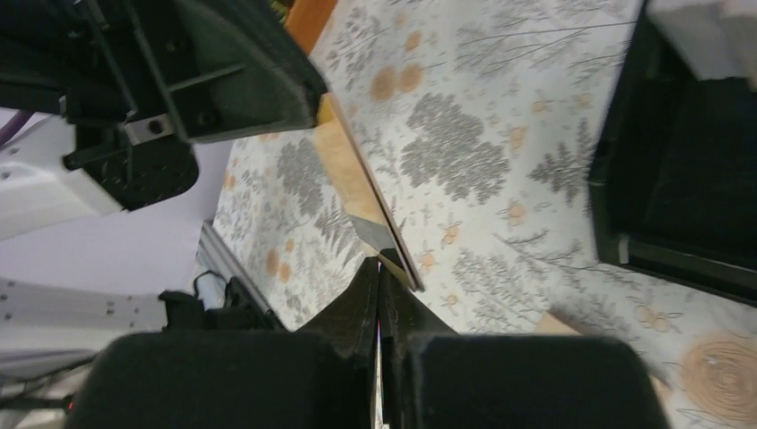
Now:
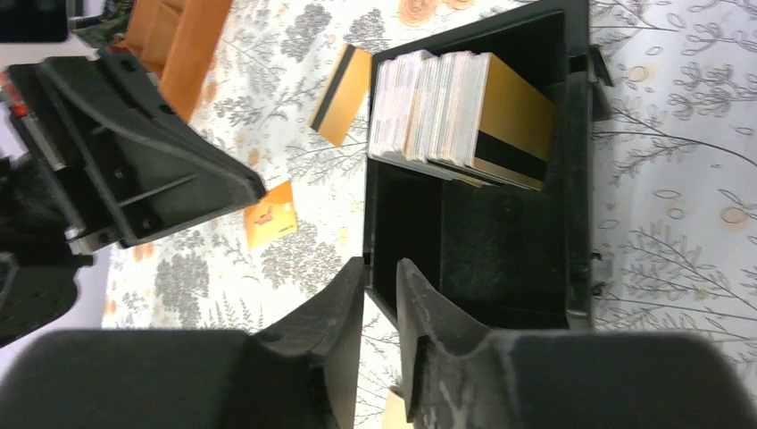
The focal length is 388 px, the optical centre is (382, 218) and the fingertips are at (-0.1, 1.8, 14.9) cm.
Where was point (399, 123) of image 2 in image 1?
out of view
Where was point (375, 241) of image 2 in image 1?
[620, 129]
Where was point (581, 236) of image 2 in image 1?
out of view
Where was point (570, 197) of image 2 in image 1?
out of view
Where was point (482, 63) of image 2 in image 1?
out of view
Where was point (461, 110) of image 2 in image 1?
out of view
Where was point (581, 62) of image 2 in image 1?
out of view
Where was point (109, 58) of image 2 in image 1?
out of view
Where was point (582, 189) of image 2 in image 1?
out of view
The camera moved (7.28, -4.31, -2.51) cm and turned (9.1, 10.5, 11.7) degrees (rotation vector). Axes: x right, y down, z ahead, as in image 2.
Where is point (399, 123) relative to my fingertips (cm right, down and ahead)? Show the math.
Match in image 1: out of view, so can't triangulate
Estimated depth ≈ 20.7 cm
Right of the camera = (x - centre x) * depth / focal length = (399 - 382) * 20.7 / 388 = 0.9 cm
Down from the camera = (y - centre y) * depth / focal length = (123 - 218) * 20.7 / 388 = -5.1 cm
Offset = (right, down, depth) - fingertips = (0.9, -5.1, 20.7) - (-0.1, 1.8, 14.9) = (1.0, -6.9, 5.8) cm
Between the fingers? no
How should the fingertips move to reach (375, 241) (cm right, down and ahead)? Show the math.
Match in image 1: (620, 129)
Lens distortion: small
Corrected for the turn = (620, 129) rotated by (-9.1, -10.5, -11.7) degrees = (512, 162)
Shift in x = 512 - 375 = 137 px
Pixels from centre = 512 - 382 = 130 px
Depth = (focal length * move right - pixels from centre * move ahead) / shift = (388 * 7.28 - 130 * (-2.51)) / 137 = (2824.64 - (-326.3)) / 137 = 3150.94 / 137 = 23.0 cm
Right of the camera = (x - centre x) * depth / focal length = (375 - 382) * 23.0 / 388 = -0.4 cm
Down from the camera = (y - centre y) * depth / focal length = (241 - 218) * 23.0 / 388 = 1.4 cm
Offset = (right, down, depth) - fingertips = (-0.4, 1.4, 23.0) - (-0.1, 1.8, 14.9) = (-0.3, -0.4, 8.1) cm
Between the fingers? no
